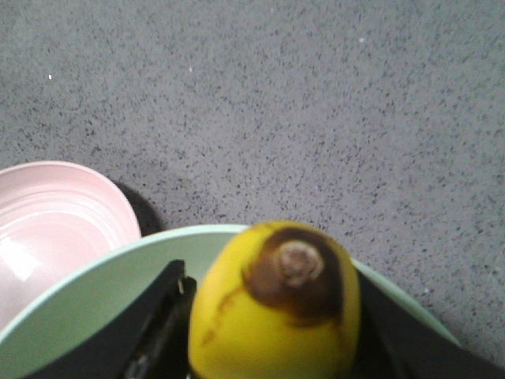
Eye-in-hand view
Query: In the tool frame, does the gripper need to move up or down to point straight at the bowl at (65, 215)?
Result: Shift down.
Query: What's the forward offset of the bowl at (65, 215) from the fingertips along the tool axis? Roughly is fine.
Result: 16 centimetres in the pointing direction.
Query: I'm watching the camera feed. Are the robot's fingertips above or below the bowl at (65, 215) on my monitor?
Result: The robot's fingertips appear below the bowl at (65, 215) in the frame.
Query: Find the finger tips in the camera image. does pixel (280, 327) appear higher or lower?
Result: Pixel (280, 327) is lower in the camera image.
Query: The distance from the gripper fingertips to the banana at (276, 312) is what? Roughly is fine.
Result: Approximately 5 centimetres.
